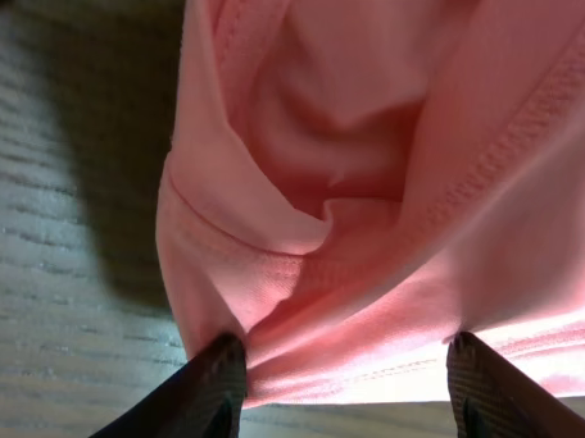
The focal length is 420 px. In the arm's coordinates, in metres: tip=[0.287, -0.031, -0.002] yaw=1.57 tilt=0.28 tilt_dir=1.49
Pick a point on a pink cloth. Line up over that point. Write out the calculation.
Pink cloth: pixel (462, 158)
Spot straight below the gripper: (342, 354)
Offset right in the picture ≈ 0.024 m
Offset up in the picture ≈ 0.046 m
Picture right, in the arm's axes = (cos(yaw), sin(yaw)) = (cos(1.57), sin(1.57)) = (0.001, 1.000)
Picture up, in the arm's axes = (-sin(yaw), cos(yaw)) = (-1.000, 0.001)
Move = offset right × picture right + offset up × picture up = 0.024 × (0.001, 1.000) + 0.046 × (-1.000, 0.001) = (-0.046, 0.024) m
Target = tip + move = (0.287, -0.031) + (-0.046, 0.024) = (0.241, -0.007) m
Length of the move = √((-0.046)² + 0.024²) = 0.052 m
Lined up before the move (within 0.02 m)? 0.052 ≥ 0.02, so no
